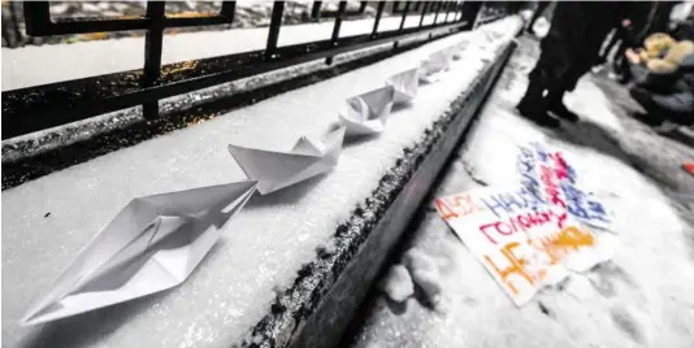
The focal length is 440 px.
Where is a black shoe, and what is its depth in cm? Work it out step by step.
Pixel: (537, 116)
Edge pixels: (517, 105), (558, 126)
Size in the image = √((558 − 517)² + (126 − 105)²) = 46 px
Real size ≈ 23.7 cm
Distance = focal length × real size / size in the image = 440 × 23.7 / 46 = 226.7 cm
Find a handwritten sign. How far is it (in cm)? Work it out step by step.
Pixel: (519, 238)
Edge pixels: (436, 200), (588, 268)
Size in the image = √((588 − 436)² + (268 − 200)²) = 167 px
Real size ≈ 49.3 cm
Distance = focal length × real size / size in the image = 440 × 49.3 / 167 = 129.9 cm
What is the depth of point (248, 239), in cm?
70.2
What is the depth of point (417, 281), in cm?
105.2
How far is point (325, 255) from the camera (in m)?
0.704
